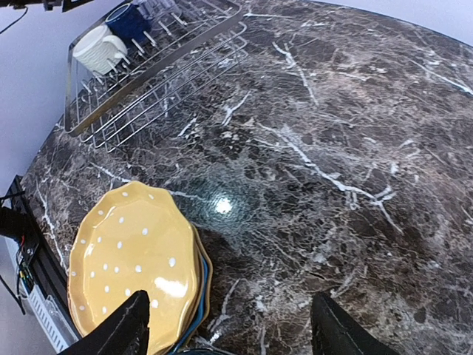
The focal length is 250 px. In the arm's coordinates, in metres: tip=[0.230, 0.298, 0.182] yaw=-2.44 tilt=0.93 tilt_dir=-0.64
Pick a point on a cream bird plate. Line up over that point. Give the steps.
Cream bird plate: pixel (135, 243)
Spot straight below the gripper: (280, 296)
Offset right in the picture ≈ -0.144 m
Offset up in the picture ≈ 0.053 m
Picture right, in the arm's axes = (cos(yaw), sin(yaw)) = (cos(-2.44), sin(-2.44)) = (-0.764, -0.645)
Picture up, in the arm's axes = (-sin(yaw), cos(yaw)) = (0.645, -0.764)
Move = offset right · picture right + offset up · picture up = -0.144 · (-0.764, -0.645) + 0.053 · (0.645, -0.764) = (0.144, 0.052) m
Target = tip + move = (0.230, 0.298) + (0.144, 0.052) = (0.374, 0.350) m
Length of the move = √(0.144² + 0.052²) = 0.153 m
Lined up already (within 0.02 m)? 0.153 ≥ 0.02, so no
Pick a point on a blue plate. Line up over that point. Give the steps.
Blue plate: pixel (197, 319)
Spot straight below the gripper: (280, 296)
Offset right in the picture ≈ -0.075 m
Offset up in the picture ≈ -0.022 m
Picture right, in the arm's axes = (cos(yaw), sin(yaw)) = (cos(-2.44), sin(-2.44)) = (-0.764, -0.645)
Picture up, in the arm's axes = (-sin(yaw), cos(yaw)) = (0.645, -0.764)
Move = offset right · picture right + offset up · picture up = -0.075 · (-0.764, -0.645) + (-0.022) · (0.645, -0.764) = (0.043, 0.065) m
Target = tip + move = (0.230, 0.298) + (0.043, 0.065) = (0.273, 0.363) m
Length of the move = √(0.043² + 0.065²) = 0.078 m
Lined up already (within 0.02 m)? 0.078 ≥ 0.02, so no
